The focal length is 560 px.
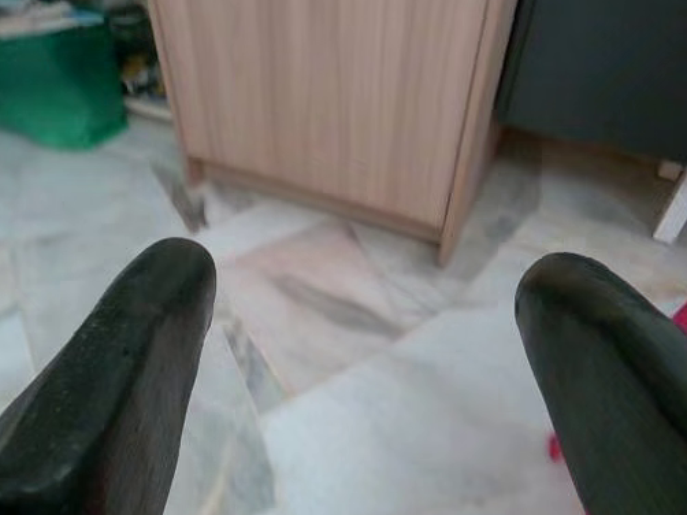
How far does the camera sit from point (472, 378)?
843 millimetres

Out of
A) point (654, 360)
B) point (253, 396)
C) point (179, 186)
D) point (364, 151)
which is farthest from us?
point (179, 186)

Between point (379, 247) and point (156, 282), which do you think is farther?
point (379, 247)

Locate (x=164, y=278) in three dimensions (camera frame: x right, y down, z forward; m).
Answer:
(-0.027, 0.003, 0.084)

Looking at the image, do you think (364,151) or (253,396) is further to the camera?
(364,151)

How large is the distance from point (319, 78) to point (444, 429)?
1.829 feet

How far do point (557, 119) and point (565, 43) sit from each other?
0.411 ft

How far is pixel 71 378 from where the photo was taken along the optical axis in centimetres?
6.1

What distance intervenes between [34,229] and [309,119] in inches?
22.77

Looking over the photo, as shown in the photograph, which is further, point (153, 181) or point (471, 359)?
point (153, 181)

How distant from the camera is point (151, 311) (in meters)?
0.074

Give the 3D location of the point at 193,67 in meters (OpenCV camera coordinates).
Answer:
(-0.260, -0.328, 0.957)

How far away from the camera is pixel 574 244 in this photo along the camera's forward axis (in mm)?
1078

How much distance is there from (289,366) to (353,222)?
1.176 feet

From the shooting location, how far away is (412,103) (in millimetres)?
837

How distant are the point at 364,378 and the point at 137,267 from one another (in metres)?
0.772

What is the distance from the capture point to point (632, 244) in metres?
1.083

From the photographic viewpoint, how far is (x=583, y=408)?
84 millimetres

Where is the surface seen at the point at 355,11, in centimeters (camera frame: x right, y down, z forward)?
(1.6, -34.5, 78.2)

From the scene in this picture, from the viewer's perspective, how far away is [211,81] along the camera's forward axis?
962 millimetres

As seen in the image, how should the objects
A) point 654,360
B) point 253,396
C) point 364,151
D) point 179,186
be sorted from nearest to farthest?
point 654,360
point 253,396
point 364,151
point 179,186

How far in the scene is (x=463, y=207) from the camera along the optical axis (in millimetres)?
997

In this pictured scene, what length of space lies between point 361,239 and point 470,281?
0.216 meters
